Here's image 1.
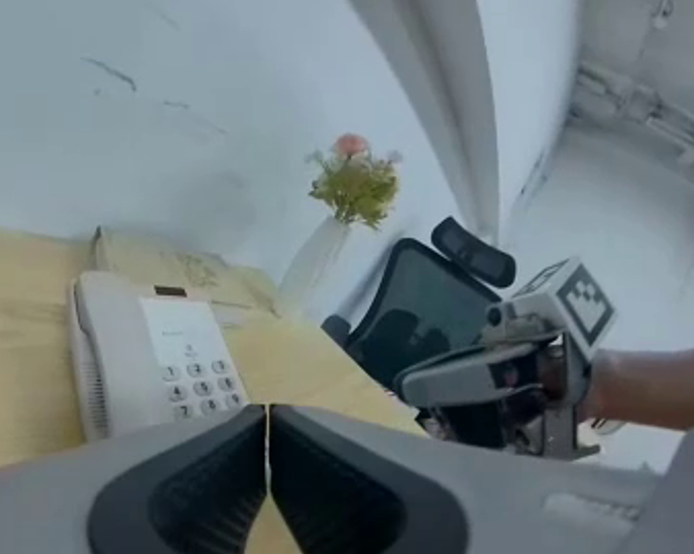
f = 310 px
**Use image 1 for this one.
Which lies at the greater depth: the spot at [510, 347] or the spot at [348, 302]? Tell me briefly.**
The farther one is the spot at [348, 302].

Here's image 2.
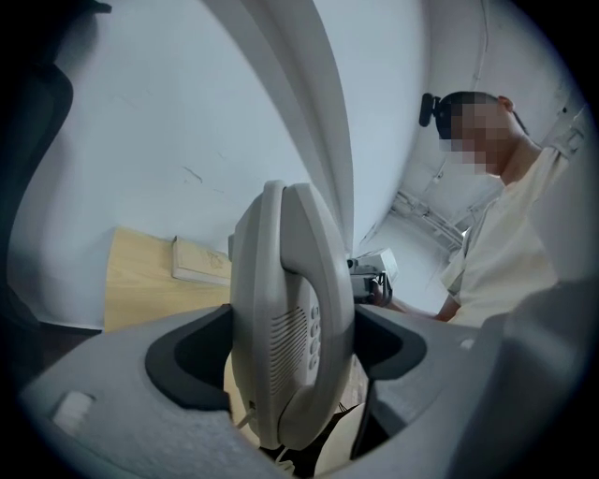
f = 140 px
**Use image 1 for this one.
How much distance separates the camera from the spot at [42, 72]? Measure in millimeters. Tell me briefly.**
The camera is 203 mm from the spot at [42, 72].

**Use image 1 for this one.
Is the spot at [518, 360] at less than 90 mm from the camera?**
No

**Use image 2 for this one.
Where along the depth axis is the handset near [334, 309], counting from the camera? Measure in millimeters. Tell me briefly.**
Depth: 59 mm.

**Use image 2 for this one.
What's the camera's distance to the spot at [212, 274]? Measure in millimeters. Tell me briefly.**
Roughly 401 mm.

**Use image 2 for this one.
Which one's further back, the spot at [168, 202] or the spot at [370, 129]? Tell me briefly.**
The spot at [370, 129], by depth.

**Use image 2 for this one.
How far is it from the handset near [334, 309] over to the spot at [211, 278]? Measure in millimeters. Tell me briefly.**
Looks like 460 mm.

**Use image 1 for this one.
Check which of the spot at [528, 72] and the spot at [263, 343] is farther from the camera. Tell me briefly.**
The more distant is the spot at [528, 72].

